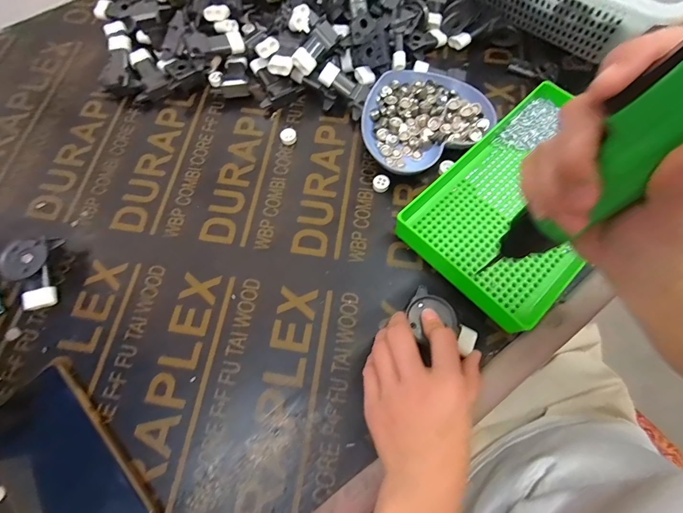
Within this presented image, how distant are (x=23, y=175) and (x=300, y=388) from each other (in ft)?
1.303

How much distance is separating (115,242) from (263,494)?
0.281m

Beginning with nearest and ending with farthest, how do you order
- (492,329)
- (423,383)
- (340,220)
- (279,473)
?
(423,383) → (279,473) → (492,329) → (340,220)

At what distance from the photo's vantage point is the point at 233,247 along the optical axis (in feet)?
1.150

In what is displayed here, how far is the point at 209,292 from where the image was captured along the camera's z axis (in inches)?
13.12

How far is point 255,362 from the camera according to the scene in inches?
12.13

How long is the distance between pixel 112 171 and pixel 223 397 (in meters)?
0.285

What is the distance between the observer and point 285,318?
323mm

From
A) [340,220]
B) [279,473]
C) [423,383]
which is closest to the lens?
[423,383]

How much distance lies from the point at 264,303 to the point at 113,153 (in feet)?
0.863

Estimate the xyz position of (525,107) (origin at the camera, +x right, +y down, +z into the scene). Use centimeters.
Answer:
(20.7, -16.8, 38.3)

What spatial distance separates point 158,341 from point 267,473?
0.501 ft

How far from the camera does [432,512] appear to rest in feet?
0.718

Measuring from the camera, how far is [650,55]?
0.440ft

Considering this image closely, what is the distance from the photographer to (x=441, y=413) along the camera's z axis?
23.3 centimetres

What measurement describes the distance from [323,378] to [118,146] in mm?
357

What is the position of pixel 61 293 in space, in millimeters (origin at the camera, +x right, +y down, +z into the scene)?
(-275, 36, 334)

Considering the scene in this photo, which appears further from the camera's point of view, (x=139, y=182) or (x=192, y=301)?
(x=139, y=182)

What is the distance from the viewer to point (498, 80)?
0.429 m

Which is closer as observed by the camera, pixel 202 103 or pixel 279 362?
pixel 279 362

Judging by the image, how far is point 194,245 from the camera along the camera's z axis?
1.156 ft

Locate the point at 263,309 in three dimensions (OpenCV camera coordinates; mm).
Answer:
(-75, 51, 326)

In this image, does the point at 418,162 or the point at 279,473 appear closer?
the point at 279,473
